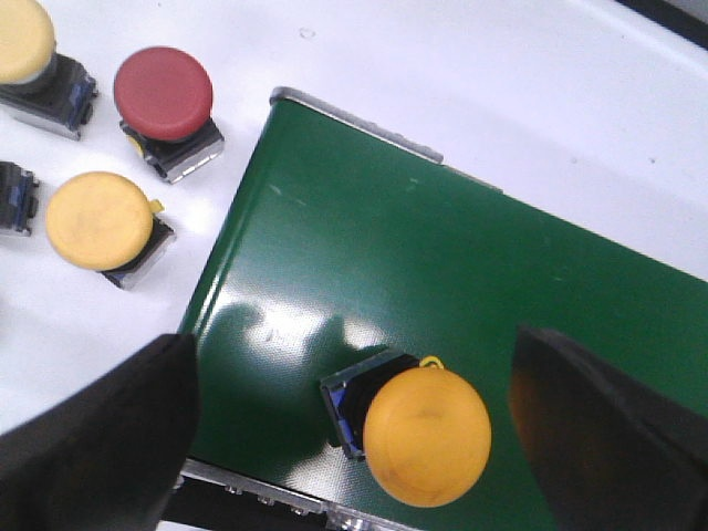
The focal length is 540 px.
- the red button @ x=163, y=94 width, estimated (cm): 3.7
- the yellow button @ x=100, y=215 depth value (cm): 20.8
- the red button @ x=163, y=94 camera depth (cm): 21.9
